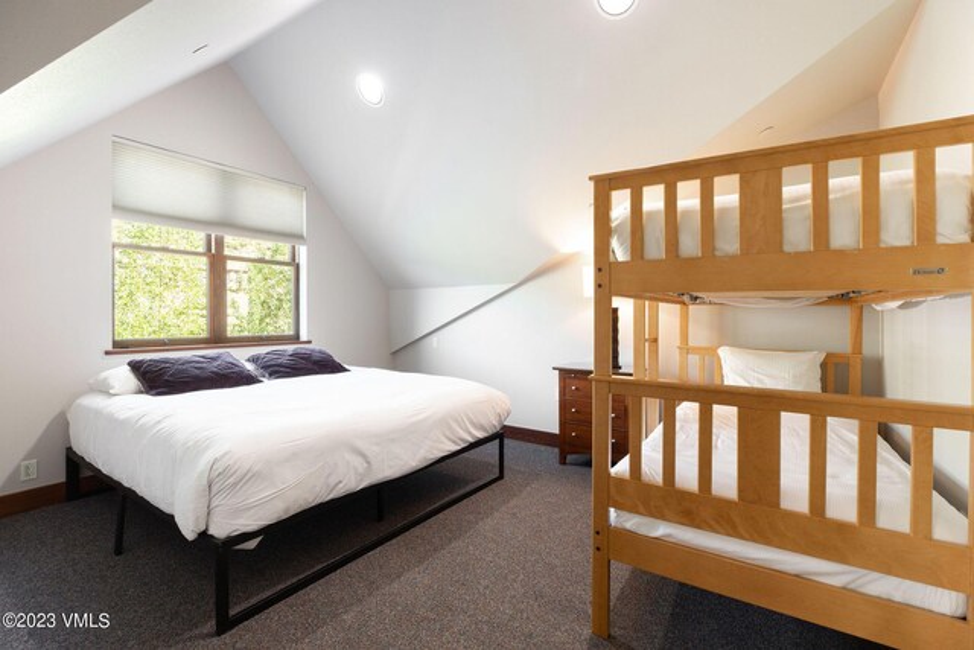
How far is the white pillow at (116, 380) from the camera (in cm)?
272.0
